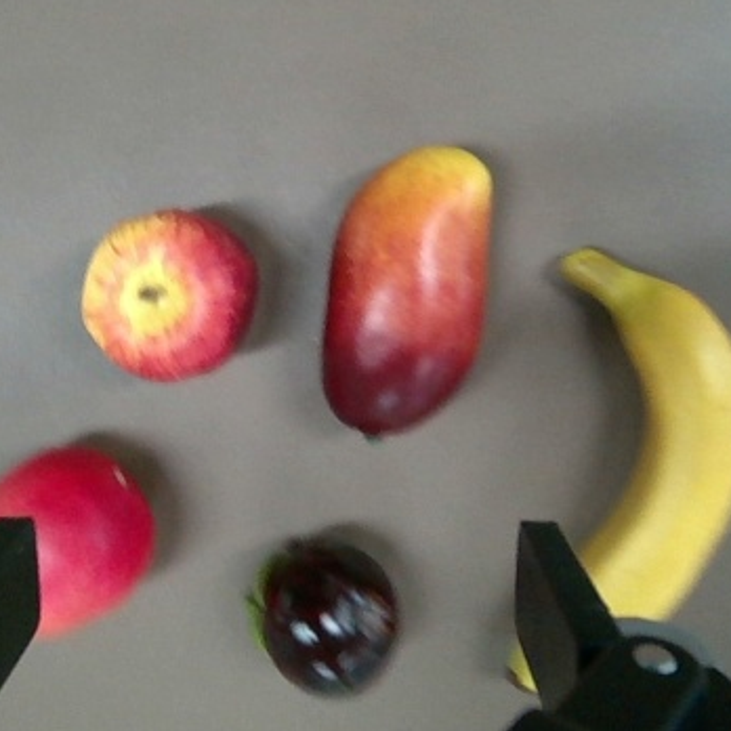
Judging by the image, which way, down or up, should the yellow banana go to reach the red-yellow mango?
up
i want the dark round fruit @ (326, 614) where the yellow banana @ (679, 456) is. how far left/right, up/down and forward/back in camera terms?
0.142 m right; 0.064 m up; 0.002 m back
To bring the yellow banana to the red-yellow mango, is the motion to the right or to the left in the image?
left
Looking at this image, is the plain red fruit @ (70, 538) placed to the right or the left of the red-yellow mango?
left
Which way does the red-yellow mango have to go in the picture to reach the plain red fruit @ (70, 538)? Up or down?
down
Estimate the width of the dark round fruit @ (326, 614): is it below 0.14 m?
yep
